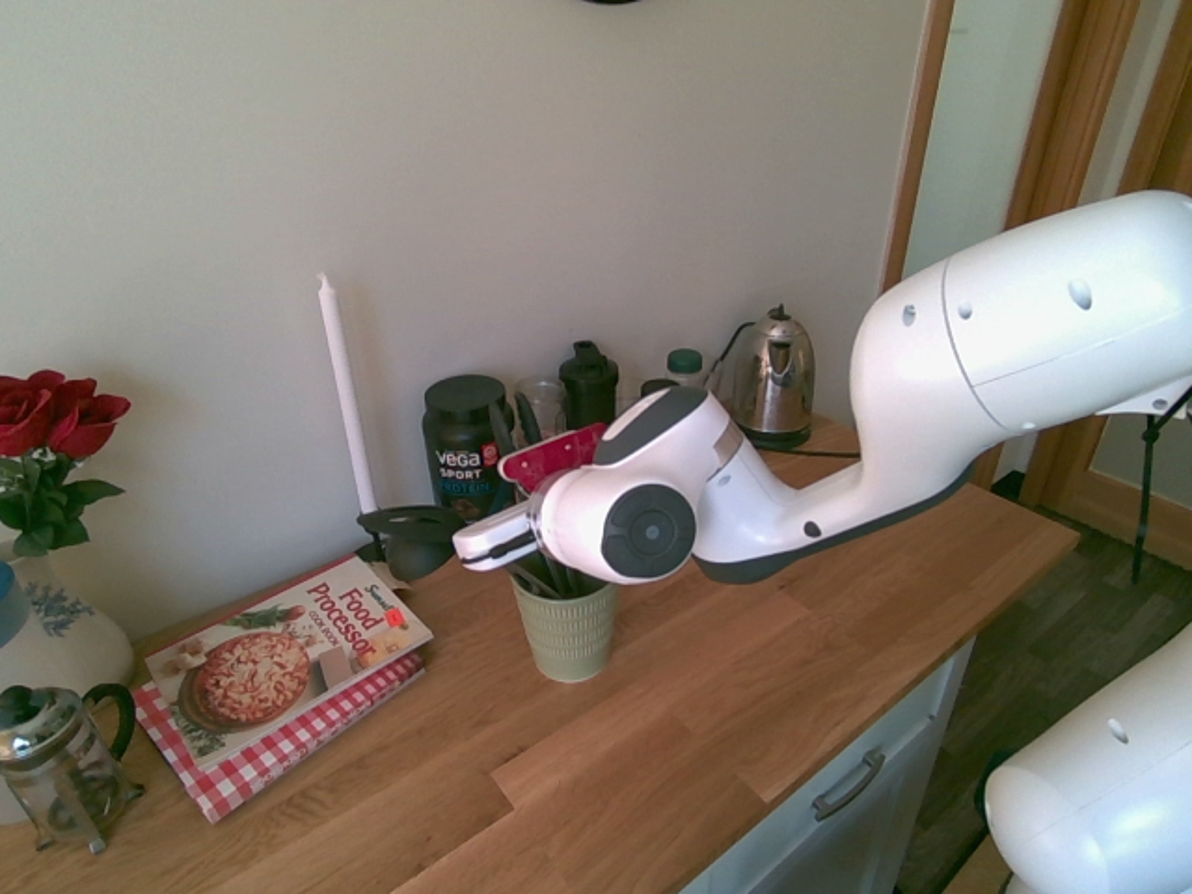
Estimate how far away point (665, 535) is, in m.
0.528
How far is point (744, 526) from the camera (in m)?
0.592
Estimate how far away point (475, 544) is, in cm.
66.4
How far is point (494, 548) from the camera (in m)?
0.645
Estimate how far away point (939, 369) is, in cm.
42.4
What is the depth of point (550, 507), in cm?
62.2
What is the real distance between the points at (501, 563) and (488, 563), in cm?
1.2
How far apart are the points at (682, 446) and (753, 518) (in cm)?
8.9
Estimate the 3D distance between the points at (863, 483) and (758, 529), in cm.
9.7
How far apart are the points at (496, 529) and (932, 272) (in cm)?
40.9
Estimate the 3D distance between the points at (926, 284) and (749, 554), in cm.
25.5
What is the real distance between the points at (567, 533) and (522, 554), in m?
0.112
